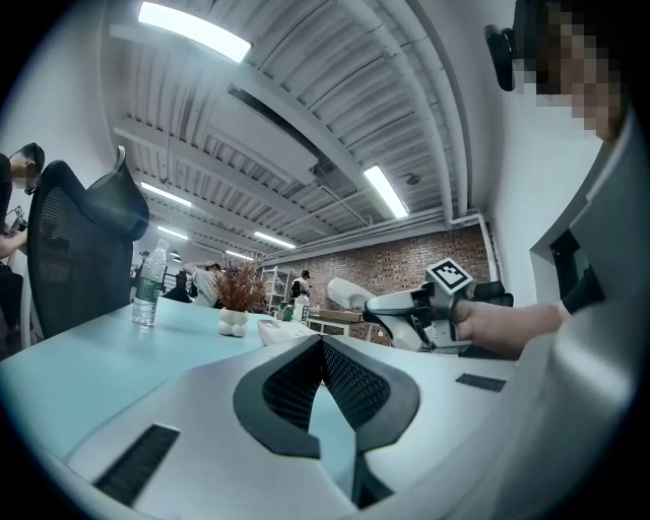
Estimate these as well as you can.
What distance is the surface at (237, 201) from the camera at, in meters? Approx. 3.337 meters.
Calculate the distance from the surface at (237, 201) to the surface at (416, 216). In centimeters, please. Approx. 407.4 centimeters.
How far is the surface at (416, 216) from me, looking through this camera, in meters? Approx. 2.738 meters.
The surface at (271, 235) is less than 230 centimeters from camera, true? Nope.
